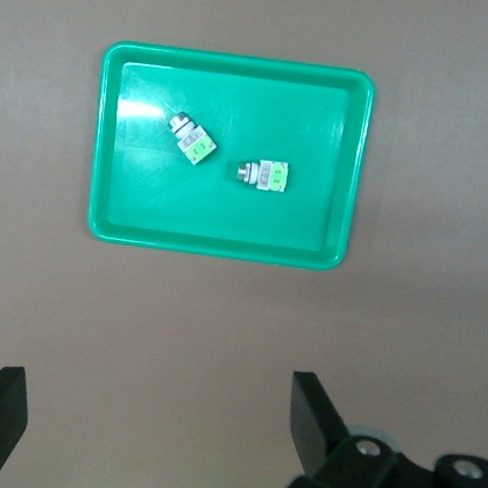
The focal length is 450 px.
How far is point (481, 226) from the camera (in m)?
0.596
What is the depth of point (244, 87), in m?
0.576
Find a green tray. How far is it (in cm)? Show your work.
Pixel: (302, 114)
Edge pixels: (96, 140), (359, 172)
Span in the image = √((359 − 96)² + (172 − 140)²) = 265 px
Real span ≈ 33.4 cm
Distance = focal length × real span / span in the image = 450 × 33.4 / 265 = 56.7 cm
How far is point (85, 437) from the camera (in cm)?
67.2
